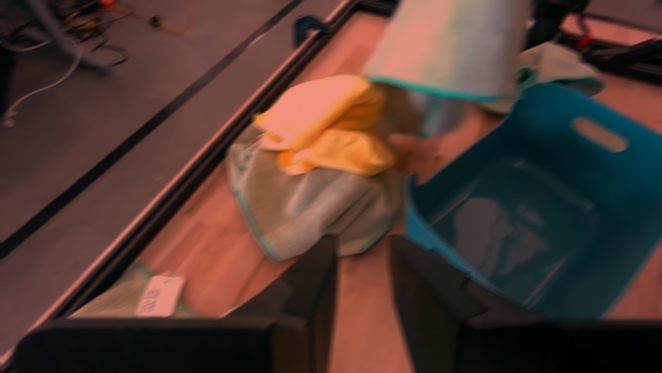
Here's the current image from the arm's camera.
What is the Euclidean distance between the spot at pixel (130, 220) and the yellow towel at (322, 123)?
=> Straight line: 140 cm.
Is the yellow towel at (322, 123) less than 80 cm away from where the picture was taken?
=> yes
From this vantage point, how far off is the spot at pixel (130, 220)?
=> 145 cm from the camera.
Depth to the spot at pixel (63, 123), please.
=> The depth is 181 cm.
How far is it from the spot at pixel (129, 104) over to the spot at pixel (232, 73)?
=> Around 61 cm.
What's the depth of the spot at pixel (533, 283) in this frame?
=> Depth: 38 cm.
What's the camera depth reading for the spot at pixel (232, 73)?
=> Its depth is about 205 cm.
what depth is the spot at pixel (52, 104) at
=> The depth is 190 cm.
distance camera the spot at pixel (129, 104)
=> It's roughly 190 cm from the lens.
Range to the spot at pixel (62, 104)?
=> 190 cm, roughly.
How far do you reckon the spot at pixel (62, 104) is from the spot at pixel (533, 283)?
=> Approximately 242 cm.
